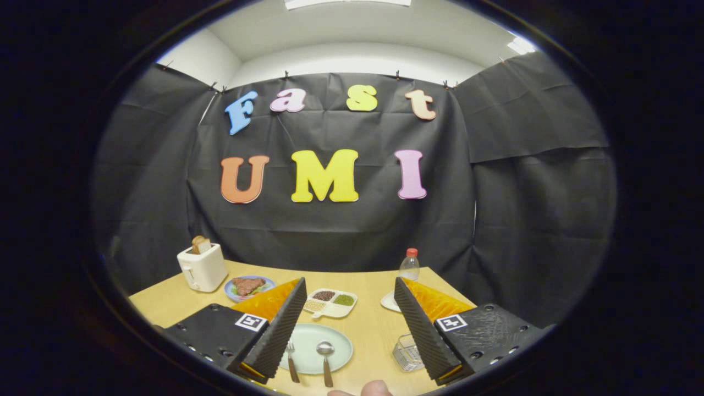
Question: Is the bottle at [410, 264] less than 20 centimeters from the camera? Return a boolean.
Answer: false

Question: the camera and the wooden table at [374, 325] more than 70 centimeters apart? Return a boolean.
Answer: false

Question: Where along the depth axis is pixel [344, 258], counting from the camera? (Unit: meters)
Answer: 0.878 meters.

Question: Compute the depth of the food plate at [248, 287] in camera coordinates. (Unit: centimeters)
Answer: The camera is 45.9 centimeters from the food plate at [248, 287].

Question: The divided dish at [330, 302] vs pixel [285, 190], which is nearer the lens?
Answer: It looks like the divided dish at [330, 302] is nearer.

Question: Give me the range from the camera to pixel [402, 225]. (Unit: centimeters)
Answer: Roughly 92.1 centimeters from the viewpoint.

